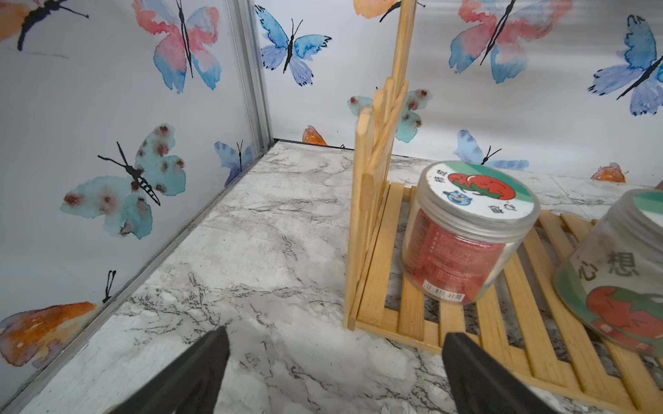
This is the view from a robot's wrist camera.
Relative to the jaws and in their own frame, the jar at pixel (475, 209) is 9 cm to the right, 2 cm up and 8 cm forward.
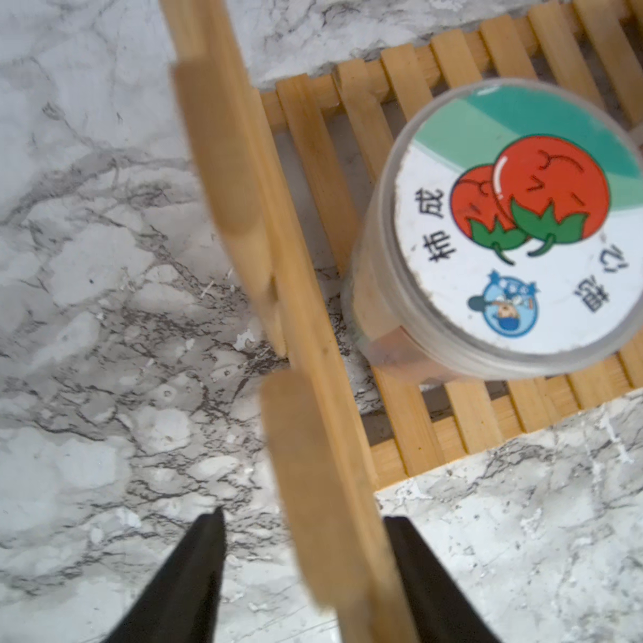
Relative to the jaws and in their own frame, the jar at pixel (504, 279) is 5 cm to the right, 5 cm up and 3 cm forward.
